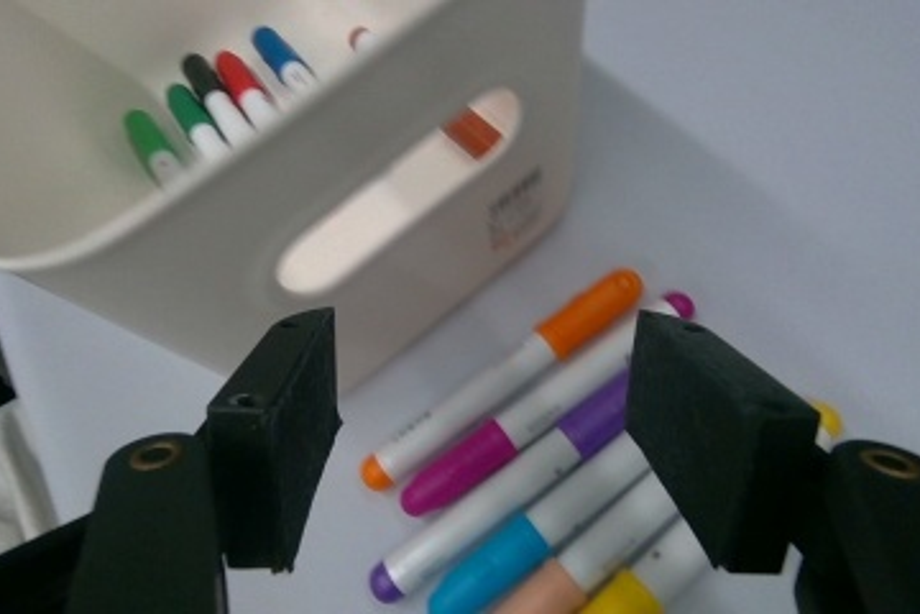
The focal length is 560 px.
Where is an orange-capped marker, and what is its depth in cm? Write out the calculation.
Position in the image: (606, 300)
Endpoints: (366, 484), (638, 276)
Size in pixels = sqrt((638 - 366)^2 + (484 - 276)^2) = 342 px
Real size: about 13.6 cm
Depth = focal length * real size / size in pixels = 560 * 13.6 / 342 = 22.3 cm
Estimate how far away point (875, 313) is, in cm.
21.4
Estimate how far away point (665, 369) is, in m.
0.088
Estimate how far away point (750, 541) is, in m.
0.071
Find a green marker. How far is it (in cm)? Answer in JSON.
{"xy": [152, 147], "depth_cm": 30.2}
